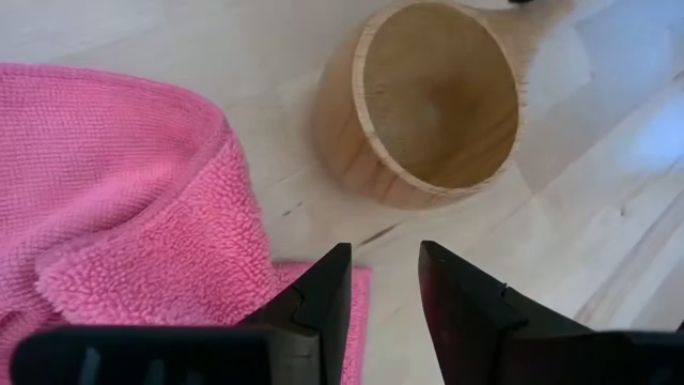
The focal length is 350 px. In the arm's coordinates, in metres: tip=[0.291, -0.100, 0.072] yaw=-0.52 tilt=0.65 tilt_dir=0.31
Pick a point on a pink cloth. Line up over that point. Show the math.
Pink cloth: at (119, 203)
Going straight down, the gripper lands at: (299, 250)
Error right in the image ≈ -0.076 m
Error up in the image ≈ 0.019 m
Image right, in the arm's axes = (cos(yaw), sin(yaw)) = (cos(-0.52), sin(-0.52)) = (0.868, -0.497)
Image up, in the arm's axes = (-sin(yaw), cos(yaw)) = (0.497, 0.868)
Move = error right × image right + error up × image up = -0.076 × (0.868, -0.497) + 0.019 × (0.497, 0.868) = (-0.057, 0.054) m
Target = tip + move = (0.291, -0.100) + (-0.057, 0.054) = (0.234, -0.046) m
Distance to move = √((-0.057)² + 0.054²) = 0.079 m
Already lined up (within 0.02 m)? 0.079 ≥ 0.02, so no
